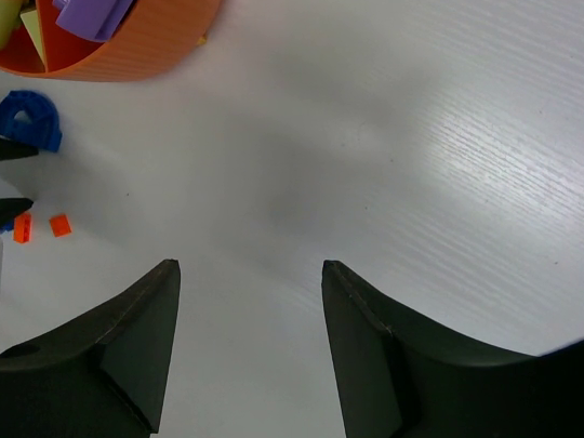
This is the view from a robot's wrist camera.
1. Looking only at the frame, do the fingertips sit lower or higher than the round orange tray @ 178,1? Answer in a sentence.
The fingertips are lower in the frame.
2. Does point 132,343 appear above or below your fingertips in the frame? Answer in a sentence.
Point 132,343 appears below the fingertips in the frame.
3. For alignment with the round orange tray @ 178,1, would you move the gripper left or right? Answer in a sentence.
To center on the round orange tray @ 178,1, the arm must translate left.
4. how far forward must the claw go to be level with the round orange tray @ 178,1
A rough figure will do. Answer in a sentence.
The forward distance from the fingertips along the approach axis to the round orange tray @ 178,1 is 5 inches.
